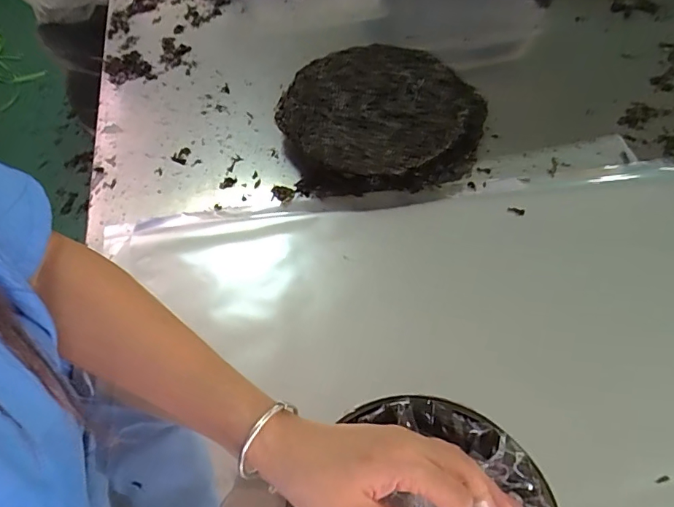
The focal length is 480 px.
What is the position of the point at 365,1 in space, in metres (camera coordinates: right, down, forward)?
(0.049, -0.440, 0.844)

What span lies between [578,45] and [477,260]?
63.6cm

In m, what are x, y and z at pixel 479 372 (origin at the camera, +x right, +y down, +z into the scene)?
(0.142, 0.119, 0.479)

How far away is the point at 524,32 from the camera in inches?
33.53

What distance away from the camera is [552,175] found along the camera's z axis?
0.558 meters

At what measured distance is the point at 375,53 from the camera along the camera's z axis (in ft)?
1.957

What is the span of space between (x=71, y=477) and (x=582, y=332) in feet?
1.485

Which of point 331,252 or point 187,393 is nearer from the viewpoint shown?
point 187,393

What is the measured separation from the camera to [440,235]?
0.516 m

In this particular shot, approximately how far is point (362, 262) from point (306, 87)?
0.232 metres

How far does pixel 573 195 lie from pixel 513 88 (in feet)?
2.175

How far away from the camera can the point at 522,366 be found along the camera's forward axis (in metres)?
0.473

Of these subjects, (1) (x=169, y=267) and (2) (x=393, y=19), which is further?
(2) (x=393, y=19)

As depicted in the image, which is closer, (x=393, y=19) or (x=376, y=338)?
(x=376, y=338)

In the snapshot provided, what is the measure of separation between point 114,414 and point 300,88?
41.1cm

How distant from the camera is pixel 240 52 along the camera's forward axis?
70.8 centimetres

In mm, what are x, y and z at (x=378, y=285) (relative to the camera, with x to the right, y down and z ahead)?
(43, 33, 498)

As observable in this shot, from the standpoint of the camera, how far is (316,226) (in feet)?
1.674

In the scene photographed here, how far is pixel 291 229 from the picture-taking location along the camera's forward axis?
1.671 feet

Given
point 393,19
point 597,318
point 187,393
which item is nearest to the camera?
point 187,393

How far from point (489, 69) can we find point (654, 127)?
0.519 m

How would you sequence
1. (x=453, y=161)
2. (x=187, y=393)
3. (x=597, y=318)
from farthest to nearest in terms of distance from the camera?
(x=453, y=161) → (x=597, y=318) → (x=187, y=393)

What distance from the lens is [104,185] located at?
0.567 metres
